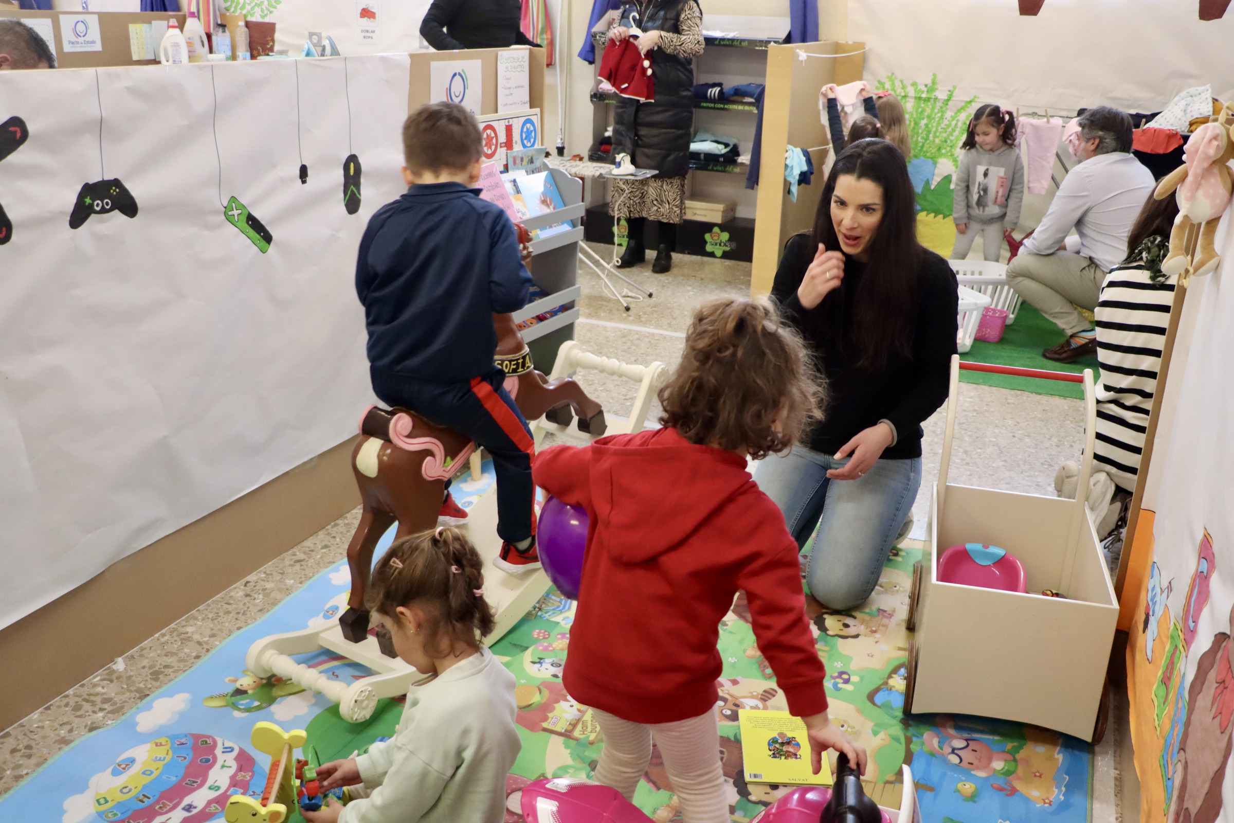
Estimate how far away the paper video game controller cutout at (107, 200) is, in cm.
207.0
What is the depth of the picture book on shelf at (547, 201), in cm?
357.0
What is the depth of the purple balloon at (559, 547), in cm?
178.7
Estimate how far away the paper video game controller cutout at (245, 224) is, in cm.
245.9
